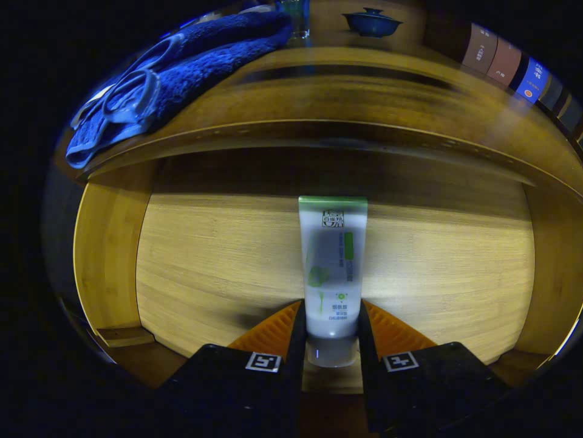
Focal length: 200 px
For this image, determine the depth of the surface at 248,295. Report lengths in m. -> 0.161 m
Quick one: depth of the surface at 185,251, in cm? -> 18.6 cm
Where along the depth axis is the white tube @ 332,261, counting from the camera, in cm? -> 11.0 cm
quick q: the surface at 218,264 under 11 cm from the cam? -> nope
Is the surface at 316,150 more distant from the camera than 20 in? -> nope
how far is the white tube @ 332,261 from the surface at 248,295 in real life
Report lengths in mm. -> 95 mm
